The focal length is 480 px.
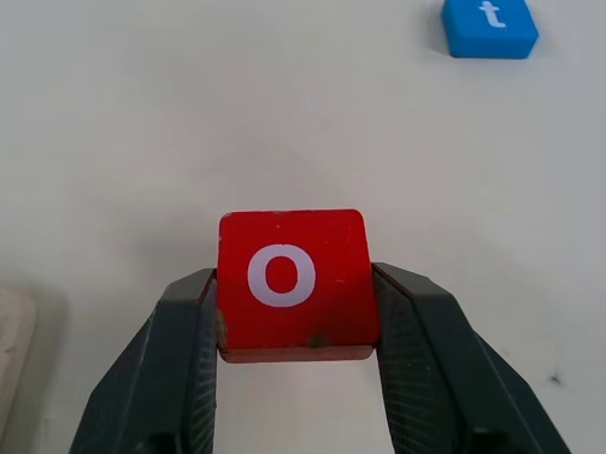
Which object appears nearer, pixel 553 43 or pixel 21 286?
pixel 21 286

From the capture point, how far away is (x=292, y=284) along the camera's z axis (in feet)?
0.317

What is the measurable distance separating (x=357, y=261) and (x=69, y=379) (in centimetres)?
8.5

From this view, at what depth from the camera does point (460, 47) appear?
194 mm

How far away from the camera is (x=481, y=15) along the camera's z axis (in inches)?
7.71

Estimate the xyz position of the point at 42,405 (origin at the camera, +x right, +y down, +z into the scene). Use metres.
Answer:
(-0.069, 0.048, 0.119)

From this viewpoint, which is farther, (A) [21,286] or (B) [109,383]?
(A) [21,286]

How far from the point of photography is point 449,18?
7.82 inches

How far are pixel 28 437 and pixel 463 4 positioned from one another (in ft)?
0.706

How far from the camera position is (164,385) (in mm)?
60

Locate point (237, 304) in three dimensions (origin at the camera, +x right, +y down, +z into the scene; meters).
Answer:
(-0.013, 0.016, 0.095)

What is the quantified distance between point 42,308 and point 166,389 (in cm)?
9.3

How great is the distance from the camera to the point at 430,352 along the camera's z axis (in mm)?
67

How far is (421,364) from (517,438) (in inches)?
0.60

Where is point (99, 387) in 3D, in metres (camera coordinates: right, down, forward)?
(-0.028, 0.022, 0.063)

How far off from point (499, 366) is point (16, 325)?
0.398ft

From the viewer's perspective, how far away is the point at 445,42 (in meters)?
0.202

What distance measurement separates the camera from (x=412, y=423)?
0.072 meters

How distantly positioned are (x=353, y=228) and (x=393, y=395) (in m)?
0.036

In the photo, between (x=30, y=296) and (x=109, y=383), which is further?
(x=30, y=296)

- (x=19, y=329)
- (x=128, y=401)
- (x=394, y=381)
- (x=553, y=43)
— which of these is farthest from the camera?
(x=553, y=43)

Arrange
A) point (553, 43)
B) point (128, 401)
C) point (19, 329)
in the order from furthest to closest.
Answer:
1. point (553, 43)
2. point (19, 329)
3. point (128, 401)

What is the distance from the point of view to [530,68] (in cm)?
19.7
